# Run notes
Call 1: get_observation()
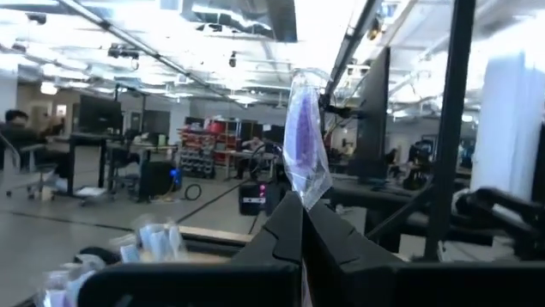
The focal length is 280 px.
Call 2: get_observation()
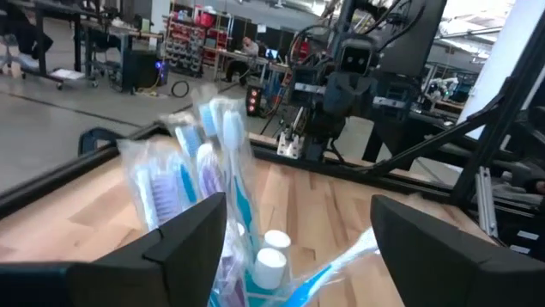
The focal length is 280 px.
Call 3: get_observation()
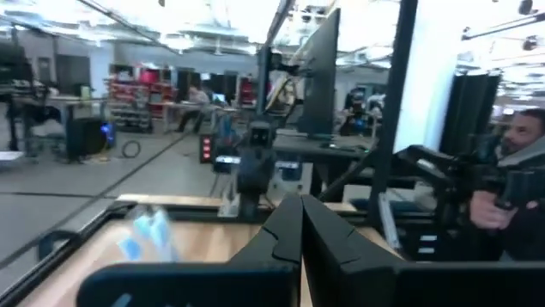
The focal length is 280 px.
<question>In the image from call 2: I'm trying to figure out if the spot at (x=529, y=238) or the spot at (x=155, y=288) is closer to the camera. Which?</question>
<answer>The spot at (x=155, y=288)</answer>
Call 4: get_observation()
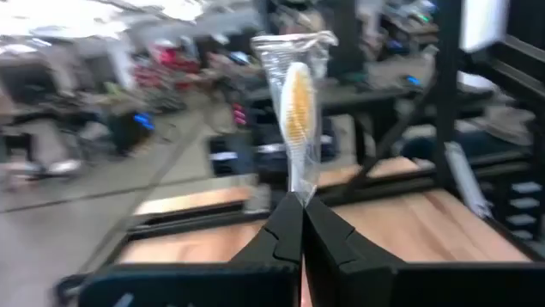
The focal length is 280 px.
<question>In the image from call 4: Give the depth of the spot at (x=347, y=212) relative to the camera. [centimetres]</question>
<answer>64.4 centimeters</answer>
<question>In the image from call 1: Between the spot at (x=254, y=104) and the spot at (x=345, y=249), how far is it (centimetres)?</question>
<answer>526.6 centimeters</answer>
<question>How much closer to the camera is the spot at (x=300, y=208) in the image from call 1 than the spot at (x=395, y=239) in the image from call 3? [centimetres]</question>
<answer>61.8 centimeters</answer>
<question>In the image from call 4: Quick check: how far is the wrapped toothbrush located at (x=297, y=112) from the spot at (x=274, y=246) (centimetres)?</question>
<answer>6.0 centimeters</answer>
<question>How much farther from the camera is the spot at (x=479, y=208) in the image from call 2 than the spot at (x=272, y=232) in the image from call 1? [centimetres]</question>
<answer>52.9 centimeters</answer>
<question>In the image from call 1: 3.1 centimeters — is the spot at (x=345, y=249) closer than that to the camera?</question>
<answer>No</answer>
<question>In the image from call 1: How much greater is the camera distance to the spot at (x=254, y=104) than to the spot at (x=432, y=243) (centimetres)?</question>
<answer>459.4 centimeters</answer>
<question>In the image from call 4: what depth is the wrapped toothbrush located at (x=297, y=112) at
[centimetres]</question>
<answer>11.1 centimeters</answer>
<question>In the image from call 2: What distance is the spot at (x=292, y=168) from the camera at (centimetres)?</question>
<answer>67.3 centimeters</answer>
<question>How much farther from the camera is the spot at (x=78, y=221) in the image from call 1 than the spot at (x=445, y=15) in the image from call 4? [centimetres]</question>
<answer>266.2 centimeters</answer>
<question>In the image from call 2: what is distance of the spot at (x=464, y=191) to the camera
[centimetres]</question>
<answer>63.1 centimeters</answer>
